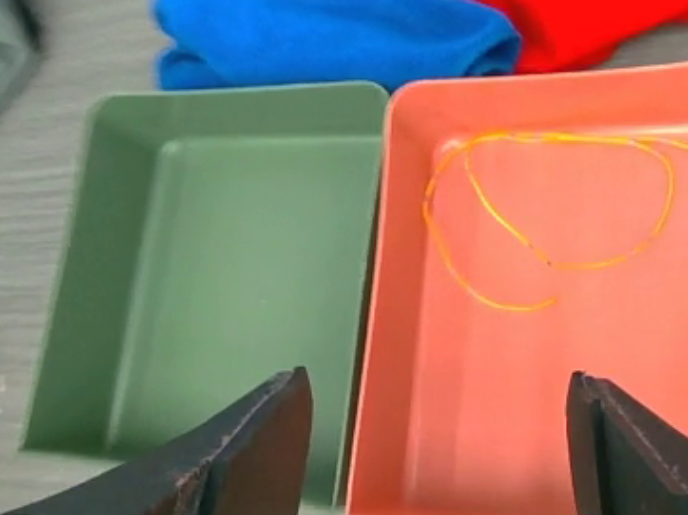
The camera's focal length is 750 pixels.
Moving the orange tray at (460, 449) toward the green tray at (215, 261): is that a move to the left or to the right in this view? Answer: Left.
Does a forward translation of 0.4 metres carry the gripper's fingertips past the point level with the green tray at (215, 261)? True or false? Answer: True.
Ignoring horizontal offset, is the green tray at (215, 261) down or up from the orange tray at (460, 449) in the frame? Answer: Up.
